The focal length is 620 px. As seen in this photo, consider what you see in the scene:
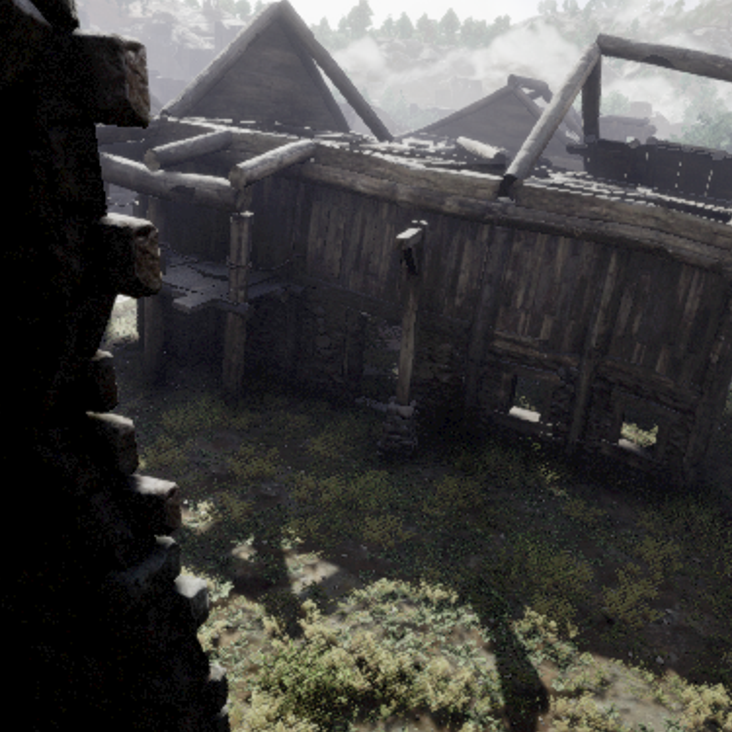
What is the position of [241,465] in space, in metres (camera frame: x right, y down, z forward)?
(-2.35, 1.93, 12.01)

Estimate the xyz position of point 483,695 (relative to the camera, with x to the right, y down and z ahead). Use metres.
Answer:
(1.49, 4.21, 7.40)

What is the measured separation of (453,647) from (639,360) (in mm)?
7136

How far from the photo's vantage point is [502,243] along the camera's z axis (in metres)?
13.0

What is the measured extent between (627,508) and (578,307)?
419cm

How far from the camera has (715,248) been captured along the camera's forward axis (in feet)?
36.5

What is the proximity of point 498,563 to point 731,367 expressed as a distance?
587 cm

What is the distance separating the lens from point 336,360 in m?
15.7

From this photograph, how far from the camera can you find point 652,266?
464 inches

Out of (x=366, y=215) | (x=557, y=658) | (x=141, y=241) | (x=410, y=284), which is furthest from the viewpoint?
(x=366, y=215)

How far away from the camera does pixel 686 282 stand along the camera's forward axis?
1151 centimetres

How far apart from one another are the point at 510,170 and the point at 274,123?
32.6 feet

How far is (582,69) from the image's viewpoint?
1515 cm

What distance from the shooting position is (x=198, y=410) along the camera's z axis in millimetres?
14431

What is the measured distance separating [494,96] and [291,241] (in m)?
17.2

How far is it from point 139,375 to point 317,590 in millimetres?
9297

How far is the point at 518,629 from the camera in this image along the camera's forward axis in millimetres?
8470

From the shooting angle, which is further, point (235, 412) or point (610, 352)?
point (235, 412)

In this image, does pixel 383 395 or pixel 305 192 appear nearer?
pixel 305 192

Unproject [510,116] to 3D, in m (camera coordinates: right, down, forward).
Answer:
(6.43, -10.78, 28.61)

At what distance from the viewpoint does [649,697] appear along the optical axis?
24.4 ft

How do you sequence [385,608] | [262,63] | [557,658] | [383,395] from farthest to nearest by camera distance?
[262,63] > [383,395] > [385,608] > [557,658]

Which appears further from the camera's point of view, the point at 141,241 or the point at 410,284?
the point at 410,284
